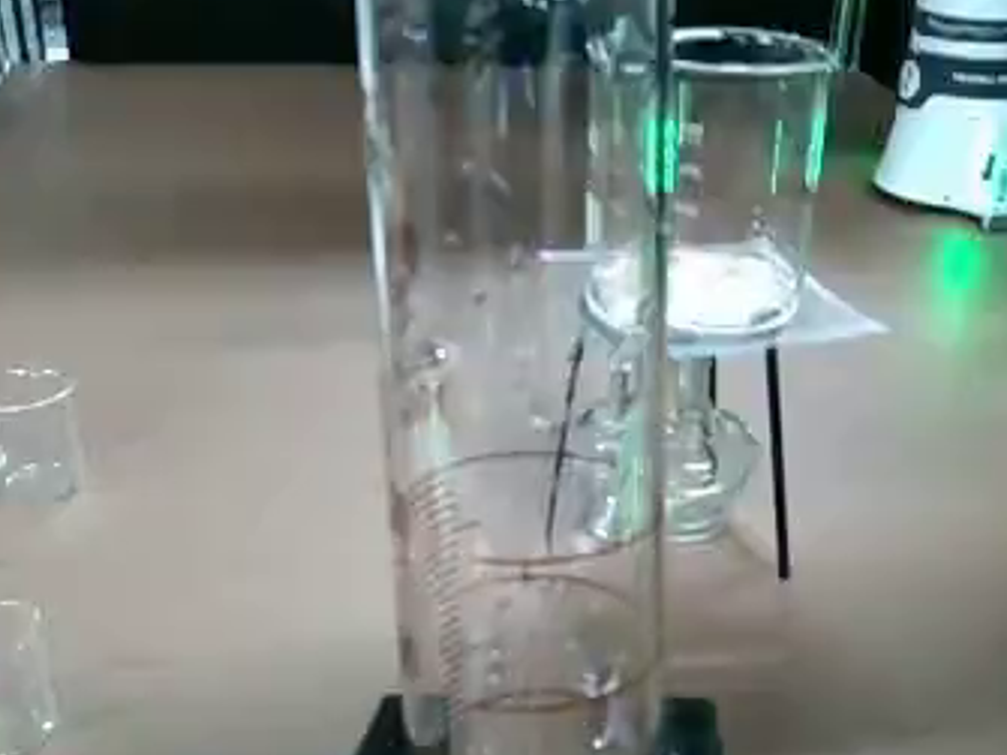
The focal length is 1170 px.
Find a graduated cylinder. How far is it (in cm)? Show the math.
Location: (515, 482)
Opposite edges: (389, 491), (662, 491)
Apparent size = 662 − 389 = 273 px
Real size ≈ 2.9 cm
Depth = focal length × real size ÷ apparent size = 1170 × 2.9 ÷ 273 = 12.4 cm
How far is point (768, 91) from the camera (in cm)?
48.5
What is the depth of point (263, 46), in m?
1.585
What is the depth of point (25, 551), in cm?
56.5
